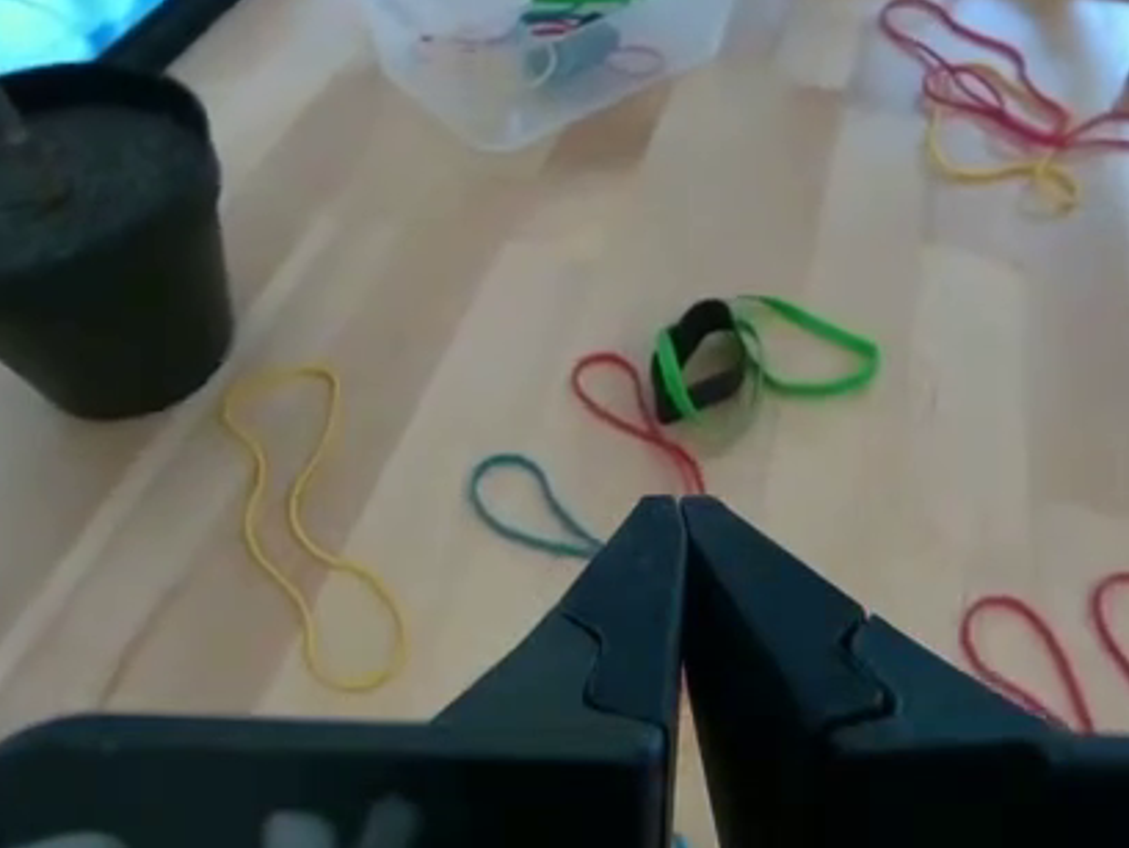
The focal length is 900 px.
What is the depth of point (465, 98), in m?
0.481
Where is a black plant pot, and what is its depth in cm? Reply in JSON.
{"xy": [73, 274], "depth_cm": 28.1}
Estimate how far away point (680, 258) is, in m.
0.412
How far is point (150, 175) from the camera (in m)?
0.323
